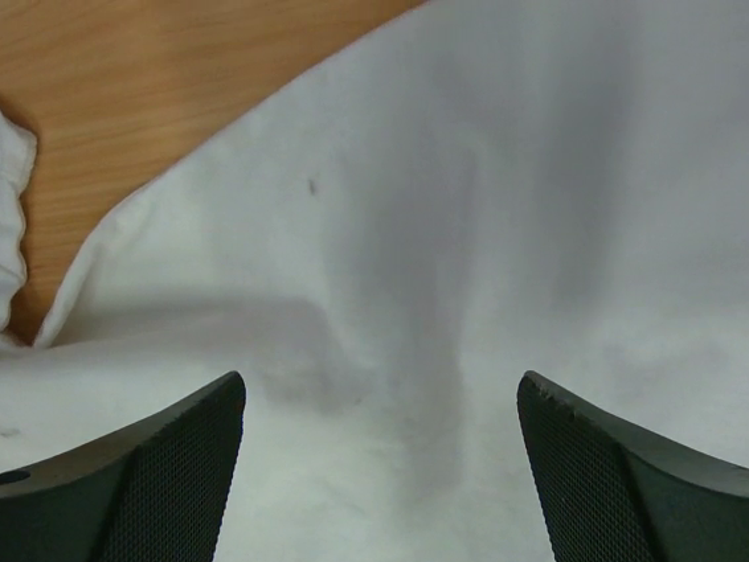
What is the separation between the fingertips and the cream-white t-shirt at column 498, row 238, in inches? -> 2.5 inches.
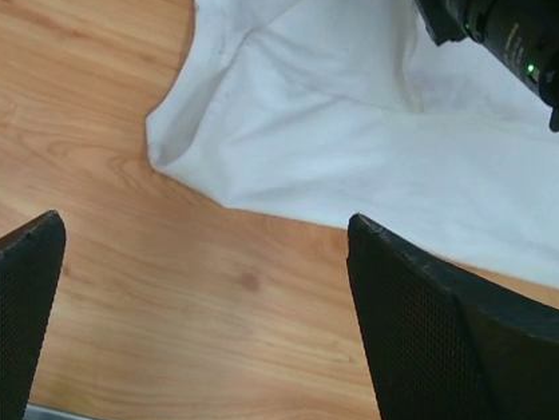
What is the separation between the fingertips and the shirt at column 333, row 102, in inches? -> 11.4 inches.
